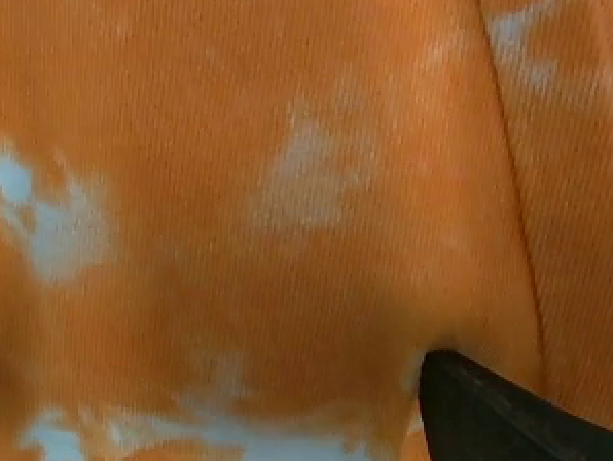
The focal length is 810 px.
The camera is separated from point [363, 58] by 0.135 m.
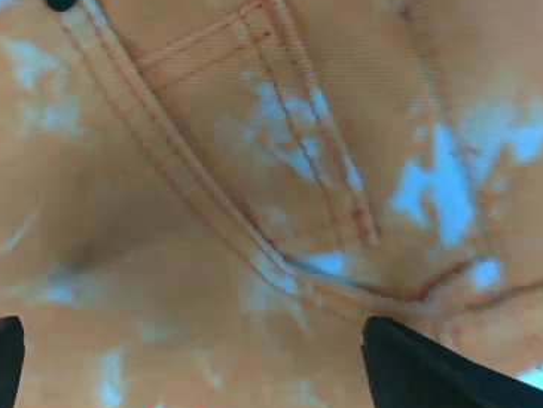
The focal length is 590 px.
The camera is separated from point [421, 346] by 0.122 m.
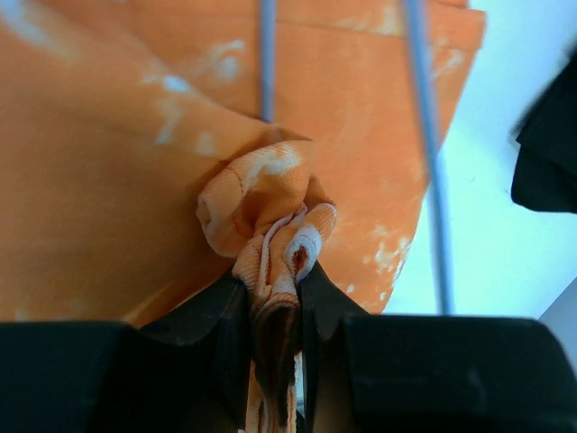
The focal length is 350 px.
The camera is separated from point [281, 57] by 0.145 m.
